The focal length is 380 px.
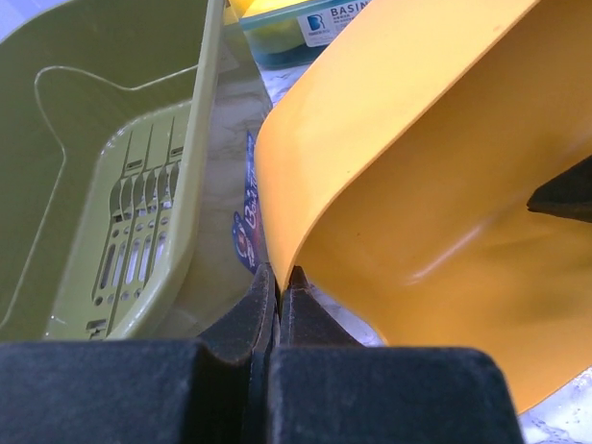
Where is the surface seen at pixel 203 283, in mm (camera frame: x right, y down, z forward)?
(-48, 32, 194)

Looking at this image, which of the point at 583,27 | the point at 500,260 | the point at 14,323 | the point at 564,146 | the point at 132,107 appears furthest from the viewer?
the point at 132,107

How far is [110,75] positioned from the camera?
440 mm

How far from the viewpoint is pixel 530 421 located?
22.2 centimetres

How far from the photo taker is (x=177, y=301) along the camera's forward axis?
17.3 centimetres

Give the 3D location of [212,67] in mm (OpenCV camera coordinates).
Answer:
(-51, -95, 234)

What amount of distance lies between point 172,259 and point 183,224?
1.8 cm

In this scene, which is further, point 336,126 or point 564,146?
point 564,146

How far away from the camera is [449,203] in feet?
0.748

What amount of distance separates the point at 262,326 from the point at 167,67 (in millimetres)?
427

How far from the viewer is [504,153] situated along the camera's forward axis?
21.6 centimetres

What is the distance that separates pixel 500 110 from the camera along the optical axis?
20.0cm

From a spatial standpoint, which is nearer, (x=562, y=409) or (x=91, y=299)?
(x=562, y=409)

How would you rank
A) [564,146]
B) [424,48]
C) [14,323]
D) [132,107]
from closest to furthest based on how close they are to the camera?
[424,48] < [564,146] < [14,323] < [132,107]

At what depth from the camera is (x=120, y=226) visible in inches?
16.15

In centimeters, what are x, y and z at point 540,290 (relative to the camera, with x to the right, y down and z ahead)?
(15.2, 4.3, 22.8)

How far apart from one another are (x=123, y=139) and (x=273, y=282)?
435 mm

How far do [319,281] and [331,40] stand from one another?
33.7 centimetres

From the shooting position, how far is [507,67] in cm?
18.5

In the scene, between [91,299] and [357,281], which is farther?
[91,299]

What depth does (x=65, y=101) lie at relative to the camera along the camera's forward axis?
43.3 cm

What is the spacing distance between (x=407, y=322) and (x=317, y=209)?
153 millimetres

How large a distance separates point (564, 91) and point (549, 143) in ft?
0.097
